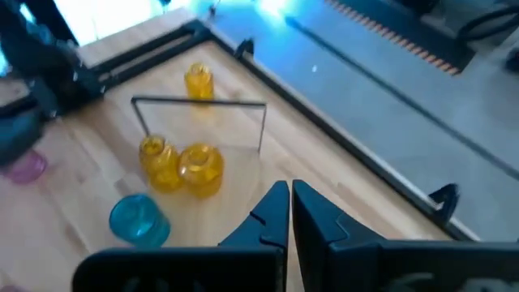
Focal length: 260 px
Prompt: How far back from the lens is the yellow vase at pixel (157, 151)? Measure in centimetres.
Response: 38

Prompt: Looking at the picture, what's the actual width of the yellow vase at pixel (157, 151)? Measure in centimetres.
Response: 5

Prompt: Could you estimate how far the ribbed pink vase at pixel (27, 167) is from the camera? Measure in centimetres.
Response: 47

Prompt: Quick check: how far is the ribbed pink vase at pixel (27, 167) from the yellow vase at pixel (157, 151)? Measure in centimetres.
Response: 29

